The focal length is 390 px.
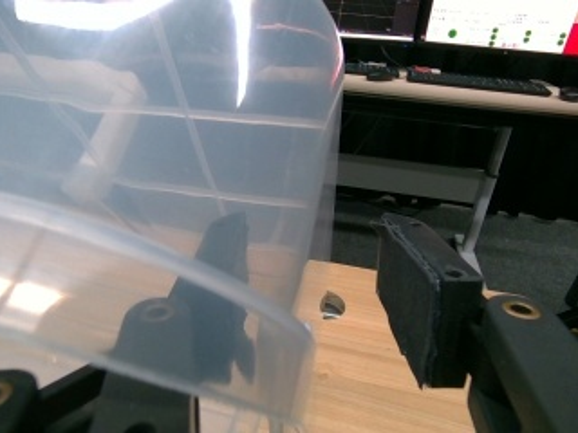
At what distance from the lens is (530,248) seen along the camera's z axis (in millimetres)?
1872

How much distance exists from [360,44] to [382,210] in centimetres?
89.0

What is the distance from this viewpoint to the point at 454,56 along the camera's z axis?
1525mm

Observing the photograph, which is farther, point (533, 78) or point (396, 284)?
point (533, 78)

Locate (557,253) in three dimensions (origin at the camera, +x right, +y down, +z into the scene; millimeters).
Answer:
(1250, 173, 1845)

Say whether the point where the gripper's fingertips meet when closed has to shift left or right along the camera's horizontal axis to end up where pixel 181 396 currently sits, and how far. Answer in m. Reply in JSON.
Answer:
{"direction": "left", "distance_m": 0.021}

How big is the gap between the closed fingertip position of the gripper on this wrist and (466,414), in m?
0.302

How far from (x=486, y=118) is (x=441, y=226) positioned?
1002 millimetres

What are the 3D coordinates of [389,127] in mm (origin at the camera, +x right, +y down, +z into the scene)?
(495, -443, 1955)

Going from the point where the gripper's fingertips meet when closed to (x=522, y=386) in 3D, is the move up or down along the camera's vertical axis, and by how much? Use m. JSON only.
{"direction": "down", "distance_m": 0.018}

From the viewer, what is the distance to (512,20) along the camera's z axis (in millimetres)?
1337

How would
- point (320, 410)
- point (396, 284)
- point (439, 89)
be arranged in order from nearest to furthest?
1. point (396, 284)
2. point (320, 410)
3. point (439, 89)

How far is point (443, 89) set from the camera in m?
1.230

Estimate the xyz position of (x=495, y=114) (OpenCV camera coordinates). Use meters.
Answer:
(0.539, -0.266, 1.031)

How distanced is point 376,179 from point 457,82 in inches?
22.28

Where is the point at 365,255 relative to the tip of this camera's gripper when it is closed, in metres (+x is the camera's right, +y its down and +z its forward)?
(0.329, 0.164, 1.622)

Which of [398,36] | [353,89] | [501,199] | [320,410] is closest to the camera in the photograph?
[320,410]

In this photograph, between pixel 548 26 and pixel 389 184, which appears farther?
pixel 389 184

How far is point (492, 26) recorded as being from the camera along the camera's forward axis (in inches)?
53.38

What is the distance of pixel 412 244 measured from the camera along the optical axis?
0.297ft

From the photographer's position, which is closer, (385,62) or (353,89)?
(353,89)

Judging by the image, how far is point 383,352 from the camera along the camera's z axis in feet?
1.254

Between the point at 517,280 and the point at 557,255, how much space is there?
357mm

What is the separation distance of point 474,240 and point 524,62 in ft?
2.396

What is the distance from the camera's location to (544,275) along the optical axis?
1.686 m

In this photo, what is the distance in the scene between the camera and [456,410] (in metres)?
0.331

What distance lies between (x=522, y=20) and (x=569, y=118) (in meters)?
0.544
